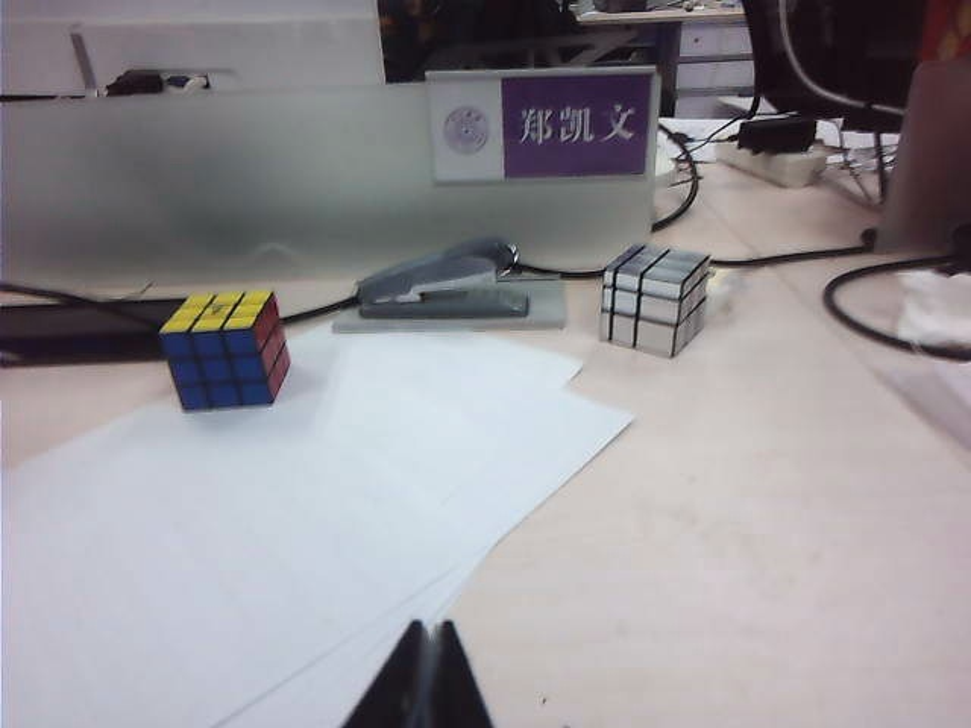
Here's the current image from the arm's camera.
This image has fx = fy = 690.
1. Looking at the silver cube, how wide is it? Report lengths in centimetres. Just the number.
7.7
